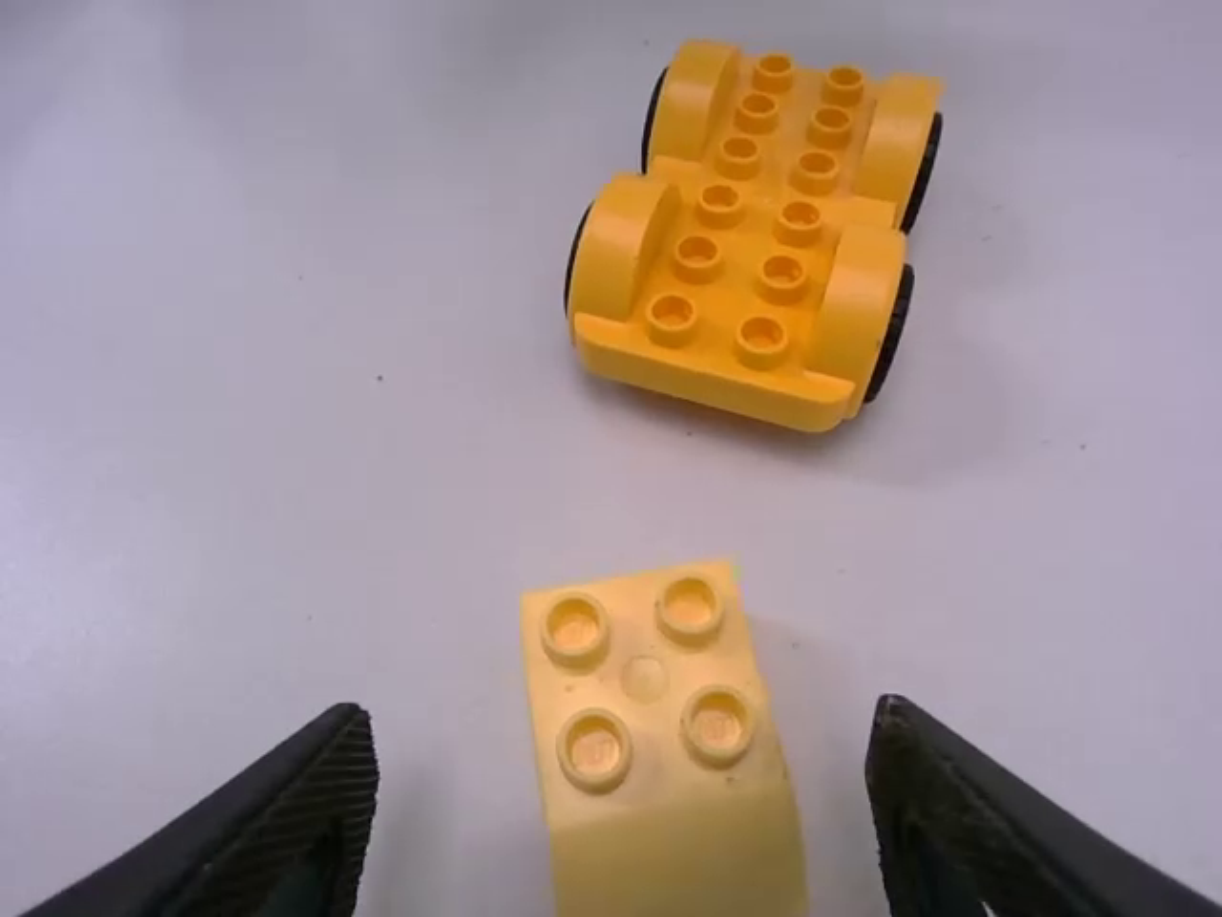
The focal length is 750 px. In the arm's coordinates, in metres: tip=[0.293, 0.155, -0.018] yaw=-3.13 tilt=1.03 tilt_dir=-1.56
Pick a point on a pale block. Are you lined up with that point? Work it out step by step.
Pale block: at (648, 677)
Spot straight below the gripper: (618, 741)
Gap right in the picture ~ 0.004 m
Gap up in the picture ~ 0.008 m
Picture right, in the arm's axes = (cos(yaw), sin(yaw)) = (cos(-3.13), sin(-3.13)) = (-1.000, -0.012)
Picture up, in the arm's axes = (-sin(yaw), cos(yaw)) = (0.012, -1.000)
Move = gap right * picture right + gap up * picture up = 0.004 * (-1.000, -0.012) + 0.008 * (0.012, -1.000) = (-0.004, -0.008) m
Goal = tip + move = (0.293, 0.155) + (-0.004, -0.008) = (0.289, 0.147) m
Length of the move = sqrt((-0.004)**2 + (-0.008)**2) = 0.009 m
Lined up (within 0.02 m)? 0.009 < 0.02, so yes
